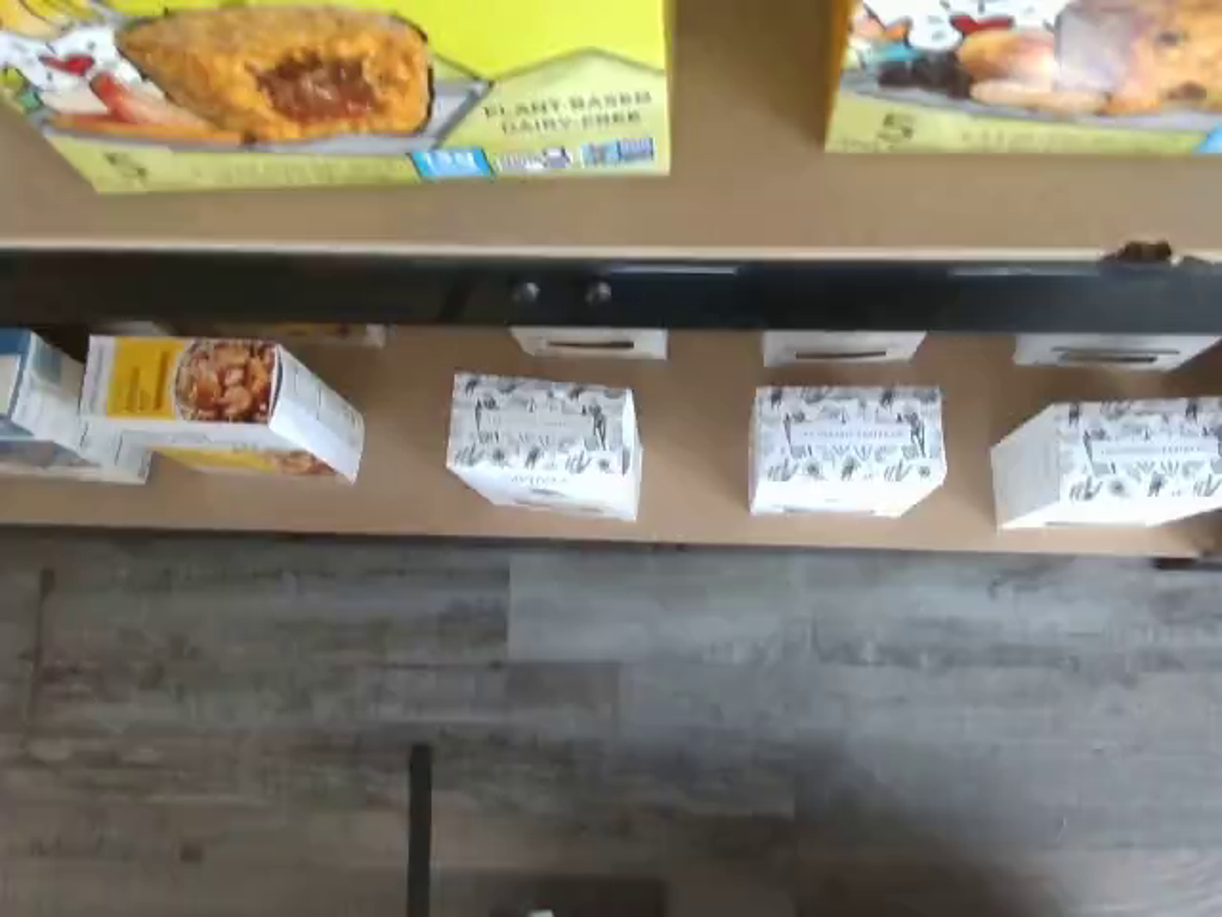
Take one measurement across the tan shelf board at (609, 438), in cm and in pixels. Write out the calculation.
Physical size ≈ 15.4 cm
Edges: (607, 539), (611, 362)
Apparent size = √((611 - 607)² + (539 - 362)²) = 177 px
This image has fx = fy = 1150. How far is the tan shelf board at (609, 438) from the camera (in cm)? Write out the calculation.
Distance from the camera = focal length · physical size / apparent size = 1150 · 15.4 / 177 = 100.1 cm
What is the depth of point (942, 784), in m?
0.968
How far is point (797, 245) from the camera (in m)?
0.299
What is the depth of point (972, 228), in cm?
29.7
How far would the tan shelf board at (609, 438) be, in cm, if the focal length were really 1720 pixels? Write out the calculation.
Distance from the camera = focal length · physical size / apparent size = 1720 · 15.4 / 177 = 149.6 cm
